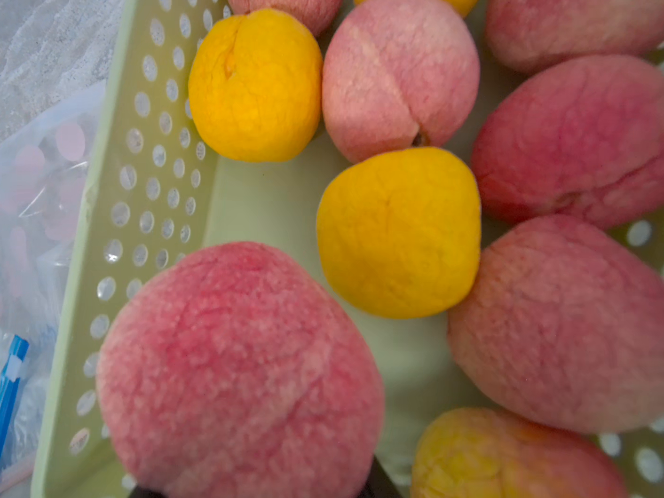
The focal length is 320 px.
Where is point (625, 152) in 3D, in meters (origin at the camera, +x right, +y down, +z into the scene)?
(0.092, -0.029, 0.125)

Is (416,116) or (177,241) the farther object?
(177,241)

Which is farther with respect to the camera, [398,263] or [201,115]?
[201,115]

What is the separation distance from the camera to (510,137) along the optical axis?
0.440ft

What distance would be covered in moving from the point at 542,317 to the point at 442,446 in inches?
2.27

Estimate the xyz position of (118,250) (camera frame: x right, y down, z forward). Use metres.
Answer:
(-0.091, 0.001, 0.120)

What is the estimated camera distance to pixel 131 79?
11.8cm

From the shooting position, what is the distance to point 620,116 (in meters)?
0.123

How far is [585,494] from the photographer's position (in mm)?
107

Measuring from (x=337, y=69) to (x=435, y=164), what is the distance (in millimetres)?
59

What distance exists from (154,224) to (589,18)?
7.18 inches

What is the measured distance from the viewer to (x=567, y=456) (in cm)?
11.3

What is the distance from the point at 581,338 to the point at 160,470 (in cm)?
11.7

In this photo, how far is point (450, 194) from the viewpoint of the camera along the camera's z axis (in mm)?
113

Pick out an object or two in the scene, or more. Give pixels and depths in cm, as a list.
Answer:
- green basket (129,137): 12.0 cm
- yellow peach (399,234): 11.2 cm

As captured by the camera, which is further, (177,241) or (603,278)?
(177,241)

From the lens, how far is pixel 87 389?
0.367ft

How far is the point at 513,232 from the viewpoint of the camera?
5.14 inches
